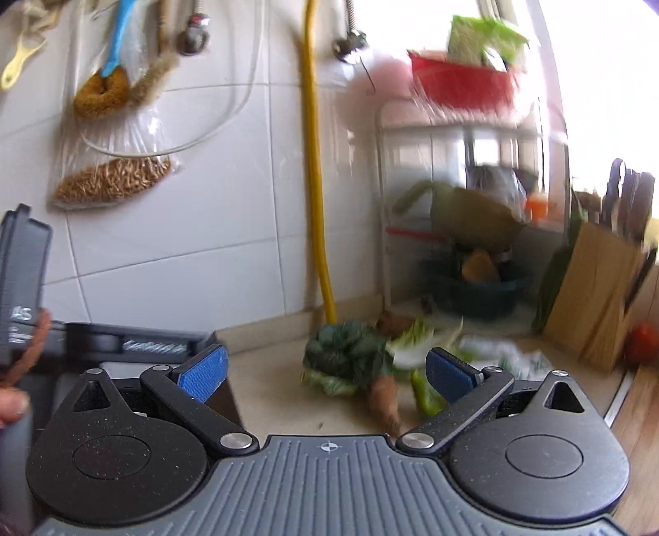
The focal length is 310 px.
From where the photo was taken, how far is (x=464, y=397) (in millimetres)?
72

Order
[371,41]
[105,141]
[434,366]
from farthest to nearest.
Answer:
[371,41], [105,141], [434,366]

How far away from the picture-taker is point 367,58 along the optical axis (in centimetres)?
42.3

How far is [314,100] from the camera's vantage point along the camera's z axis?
0.408 metres

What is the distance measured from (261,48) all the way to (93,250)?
381mm

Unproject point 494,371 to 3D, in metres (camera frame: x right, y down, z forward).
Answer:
(0.051, 0.029, 0.084)

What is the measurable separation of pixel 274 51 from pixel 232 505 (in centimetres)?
50.4

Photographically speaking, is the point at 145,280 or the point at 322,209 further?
the point at 322,209

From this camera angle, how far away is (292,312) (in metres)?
0.504

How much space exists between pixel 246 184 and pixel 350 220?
0.182m

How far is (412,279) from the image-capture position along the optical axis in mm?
579

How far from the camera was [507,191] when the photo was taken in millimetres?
400

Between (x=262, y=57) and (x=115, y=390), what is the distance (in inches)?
18.28

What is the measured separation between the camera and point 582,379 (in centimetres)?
31.0

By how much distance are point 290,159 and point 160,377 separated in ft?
1.351

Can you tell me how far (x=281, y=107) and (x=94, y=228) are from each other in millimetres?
322

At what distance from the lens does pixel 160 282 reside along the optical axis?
39.8cm

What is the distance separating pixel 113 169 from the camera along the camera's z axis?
0.959 feet

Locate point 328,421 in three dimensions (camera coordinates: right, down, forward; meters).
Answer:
(-0.004, 0.160, 0.323)

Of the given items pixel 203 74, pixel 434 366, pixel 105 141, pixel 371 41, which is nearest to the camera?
pixel 434 366

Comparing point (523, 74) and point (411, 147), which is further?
point (411, 147)

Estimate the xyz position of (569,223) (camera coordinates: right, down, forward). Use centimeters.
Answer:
(40.8, -9.8, 40.6)

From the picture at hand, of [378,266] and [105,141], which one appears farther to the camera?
[378,266]
